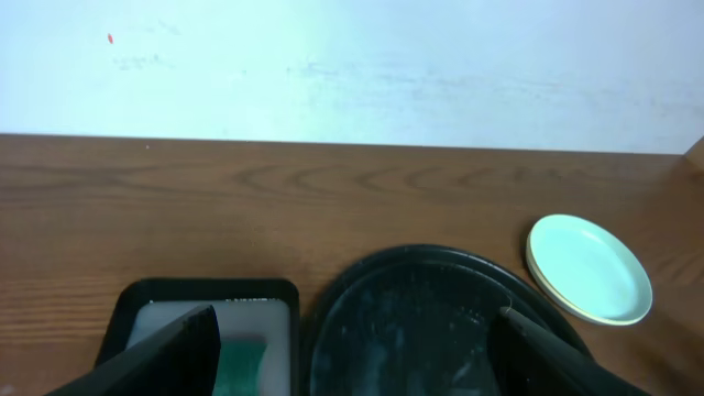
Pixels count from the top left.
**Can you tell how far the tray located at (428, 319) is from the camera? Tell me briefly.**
The tray located at (428, 319) sits about 448 mm away.

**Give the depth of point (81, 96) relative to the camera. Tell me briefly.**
The camera is 520 mm from point (81, 96).

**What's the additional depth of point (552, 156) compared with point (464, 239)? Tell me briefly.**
216 mm behind.

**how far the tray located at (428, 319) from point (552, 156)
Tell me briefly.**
Close to 533 mm.

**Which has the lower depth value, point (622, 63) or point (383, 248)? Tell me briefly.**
The closer one is point (383, 248).

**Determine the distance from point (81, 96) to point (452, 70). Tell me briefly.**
Estimated: 575 mm.

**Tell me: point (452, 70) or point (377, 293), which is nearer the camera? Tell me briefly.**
Point (377, 293).

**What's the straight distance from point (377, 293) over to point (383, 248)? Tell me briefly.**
I'd say 80 mm.

